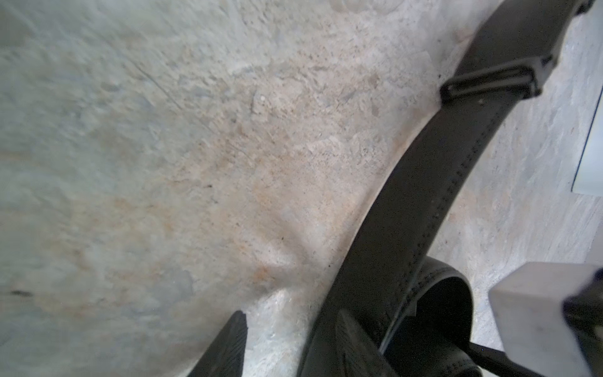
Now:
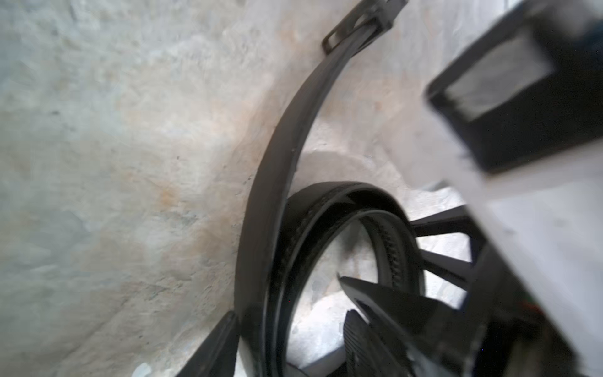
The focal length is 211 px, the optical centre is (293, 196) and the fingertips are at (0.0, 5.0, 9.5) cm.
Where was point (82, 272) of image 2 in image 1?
[175, 327]
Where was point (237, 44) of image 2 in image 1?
[360, 147]
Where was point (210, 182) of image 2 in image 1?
[299, 264]
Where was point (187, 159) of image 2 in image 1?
[289, 241]
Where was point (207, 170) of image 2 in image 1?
[300, 253]
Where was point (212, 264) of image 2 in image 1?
[274, 338]
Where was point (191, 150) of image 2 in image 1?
[294, 233]
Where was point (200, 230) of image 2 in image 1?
[275, 305]
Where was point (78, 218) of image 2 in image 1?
[191, 278]
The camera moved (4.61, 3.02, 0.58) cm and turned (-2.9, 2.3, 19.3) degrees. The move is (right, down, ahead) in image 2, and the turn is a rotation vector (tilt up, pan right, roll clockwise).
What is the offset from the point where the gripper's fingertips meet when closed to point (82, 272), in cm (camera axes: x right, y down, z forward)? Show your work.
Same point in image 1: (175, 327)
Lens distortion: small
Corrected for the turn = (175, 327) rotated by (2.9, -2.3, -19.3) degrees = (216, 347)
Parallax in x = 216 - 82 = 134 px
Pixels from centre = 216 - 293 = -77 px
Depth = (focal length * move right - pixels from centre * move ahead) / parallax = (211 * 4.61 - (-77) * 0.58) / 134 = (972.71 - (-44.66)) / 134 = 1017.37 / 134 = 7.6 cm
Right of the camera = (x - centre x) * depth / focal length = (82 - 293) * 7.6 / 211 = -7.6 cm
Down from the camera = (y - centre y) * depth / focal length = (272 - 196) * 7.6 / 211 = 2.7 cm
From the fingertips = (right, down, depth) - fingertips = (-7.6, 2.7, 7.6) - (0.0, 5.0, 9.5) = (-7.6, -2.3, -1.9) cm
Would the fingertips close on that exact spot? no
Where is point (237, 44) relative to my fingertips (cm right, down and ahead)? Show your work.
Same point in image 1: (360, 147)
Lens distortion: small
Corrected for the turn = (360, 147) rotated by (2.9, -2.3, -19.3) degrees = (330, 118)
Parallax in x = 330 - 237 = 93 px
Pixels from centre = 330 - 293 = 37 px
Depth = (focal length * move right - pixels from centre * move ahead) / parallax = (211 * 4.61 - 37 * 0.58) / 93 = (972.71 - 21.46) / 93 = 951.25 / 93 = 10.2 cm
Right of the camera ~ -2.7 cm
Down from the camera ~ -6.9 cm
From the fingertips = (right, down, depth) - fingertips = (-2.7, -6.9, 10.2) - (0.0, 5.0, 9.5) = (-2.7, -11.9, 0.7) cm
Would the fingertips close on that exact spot? no
